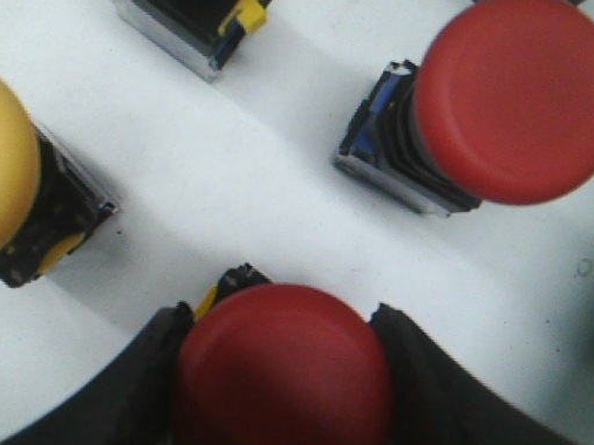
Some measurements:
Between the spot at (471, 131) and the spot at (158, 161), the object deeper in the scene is the spot at (158, 161).
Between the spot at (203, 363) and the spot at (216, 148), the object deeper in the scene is the spot at (216, 148).
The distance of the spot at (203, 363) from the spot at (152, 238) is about 0.075 meters.
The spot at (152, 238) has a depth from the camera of 0.166 meters.
